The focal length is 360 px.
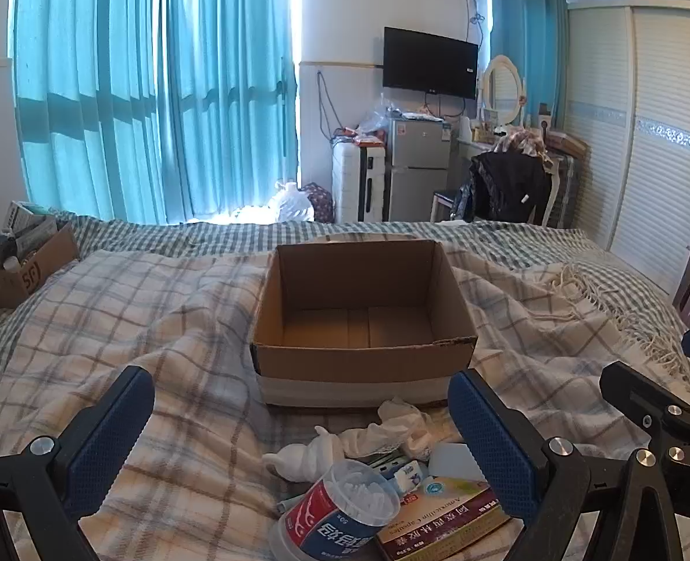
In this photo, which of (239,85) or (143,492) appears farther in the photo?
(239,85)

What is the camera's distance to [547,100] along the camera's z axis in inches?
93.48

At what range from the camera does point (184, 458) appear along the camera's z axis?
257mm

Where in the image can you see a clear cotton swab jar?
[338, 516]

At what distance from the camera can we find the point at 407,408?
0.336 m

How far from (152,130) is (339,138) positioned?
120.2 centimetres

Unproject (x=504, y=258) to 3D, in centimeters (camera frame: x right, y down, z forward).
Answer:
(32.4, -4.2, 67.0)

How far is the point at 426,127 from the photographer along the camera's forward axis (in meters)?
2.071

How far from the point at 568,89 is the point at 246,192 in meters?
2.870

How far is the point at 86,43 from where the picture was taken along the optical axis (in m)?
0.915

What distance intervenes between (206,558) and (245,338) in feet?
1.024

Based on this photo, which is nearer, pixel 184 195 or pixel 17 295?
pixel 17 295

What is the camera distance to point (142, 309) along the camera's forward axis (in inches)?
17.86

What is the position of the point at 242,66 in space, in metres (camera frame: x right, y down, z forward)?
(-0.668, -1.474, 2.064)

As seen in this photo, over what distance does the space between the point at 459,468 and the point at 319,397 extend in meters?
0.160

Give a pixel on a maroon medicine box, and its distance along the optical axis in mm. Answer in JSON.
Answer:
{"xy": [442, 525], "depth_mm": 220}

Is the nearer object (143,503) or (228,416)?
(143,503)

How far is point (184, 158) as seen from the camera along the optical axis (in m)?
2.248

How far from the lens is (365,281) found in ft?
1.646

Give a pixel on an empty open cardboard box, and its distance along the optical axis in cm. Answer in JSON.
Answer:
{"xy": [364, 318], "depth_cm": 51.1}
